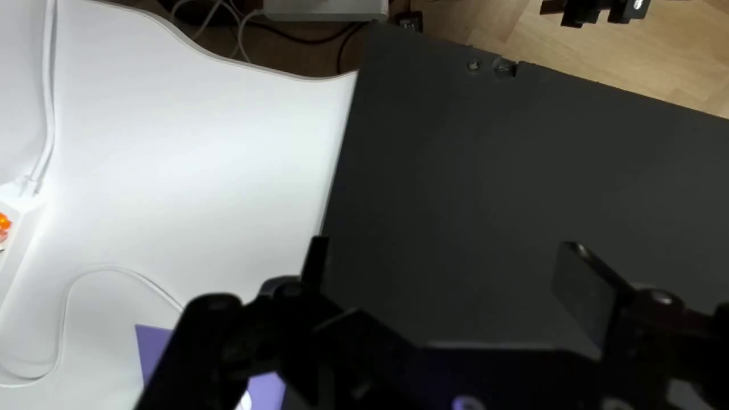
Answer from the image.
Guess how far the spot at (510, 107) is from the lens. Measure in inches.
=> 18.4 inches
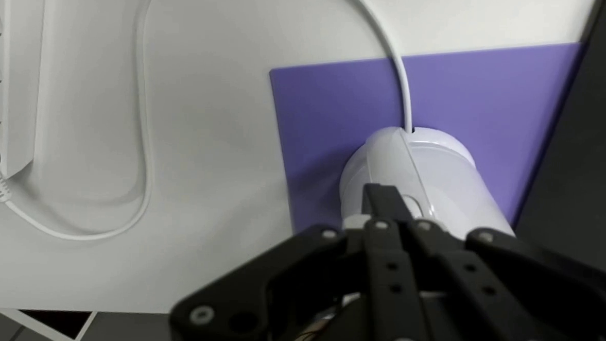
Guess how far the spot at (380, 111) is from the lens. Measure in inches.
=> 13.6 inches
